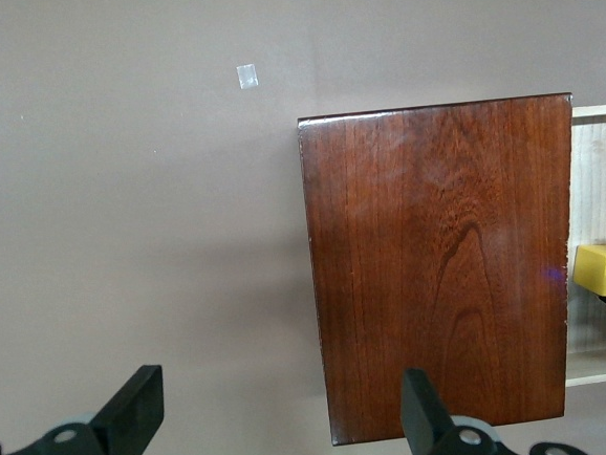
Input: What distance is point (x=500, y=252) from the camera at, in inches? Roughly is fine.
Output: 16in
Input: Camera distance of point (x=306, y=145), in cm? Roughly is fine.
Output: 37cm
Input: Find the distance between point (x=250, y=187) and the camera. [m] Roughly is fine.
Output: 0.58m
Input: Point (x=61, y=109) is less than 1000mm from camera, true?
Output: yes
